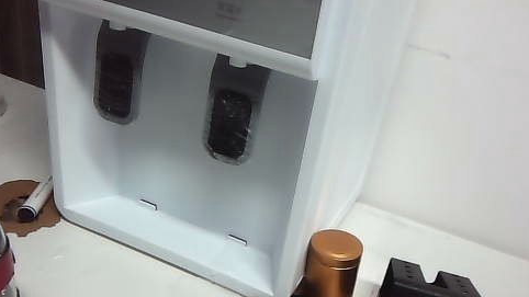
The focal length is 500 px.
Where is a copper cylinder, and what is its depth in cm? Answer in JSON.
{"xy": [331, 272], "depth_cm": 41.8}
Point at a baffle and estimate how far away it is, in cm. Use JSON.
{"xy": [232, 122], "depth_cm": 37.0}
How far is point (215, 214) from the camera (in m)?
0.47
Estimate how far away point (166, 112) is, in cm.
43.8
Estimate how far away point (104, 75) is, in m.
0.40
